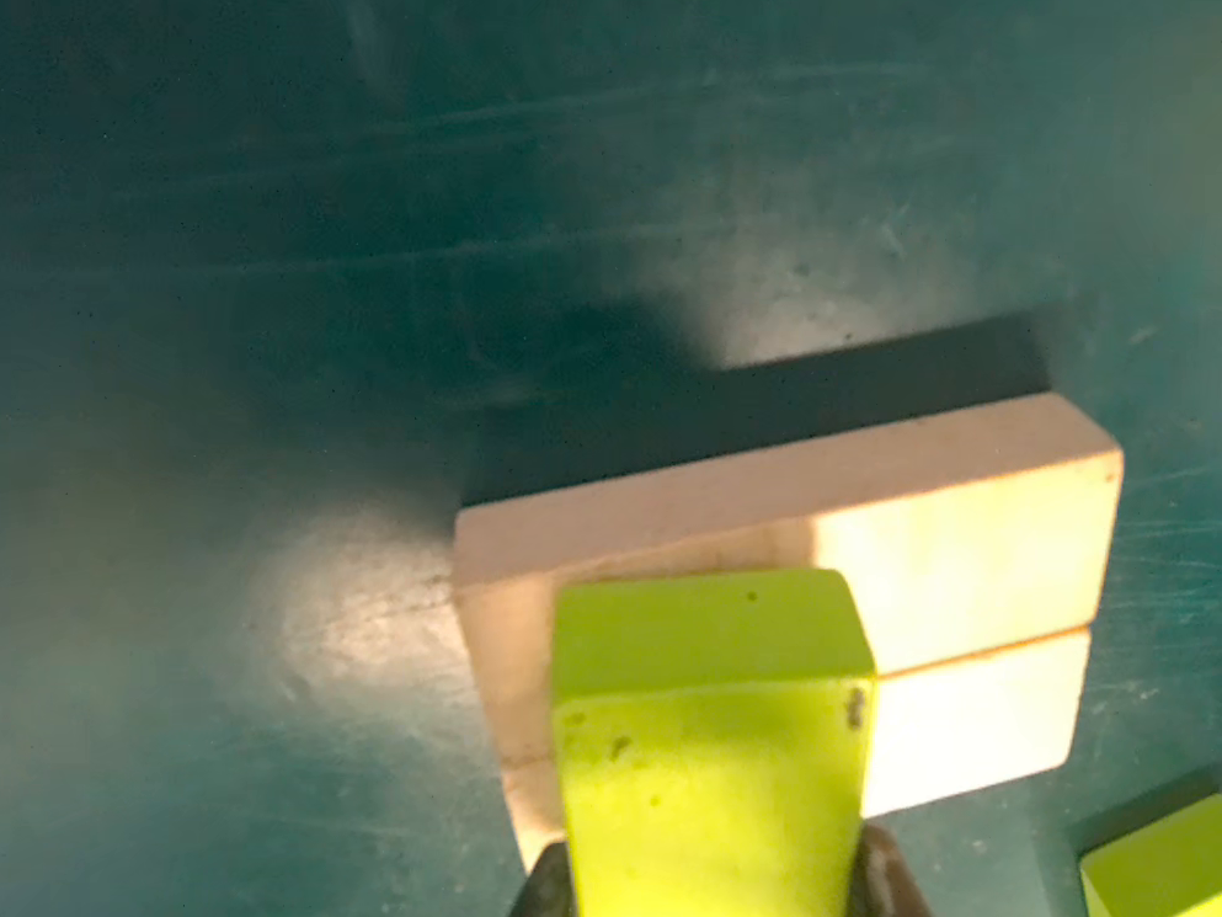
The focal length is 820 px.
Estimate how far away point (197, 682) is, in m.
0.099
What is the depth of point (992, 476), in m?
0.090
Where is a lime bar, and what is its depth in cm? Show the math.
Position in the image: (715, 677)
Endpoints: (565, 826), (861, 808)
Span in pixels = sqrt((861 - 565)^2 + (826 - 808)^2) = 297 px
Physical span ≈ 2.9 cm
Distance from the camera = focal length * physical span / span in pixels = 820 * 2.9 / 297 = 8.0 cm
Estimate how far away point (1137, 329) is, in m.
0.105
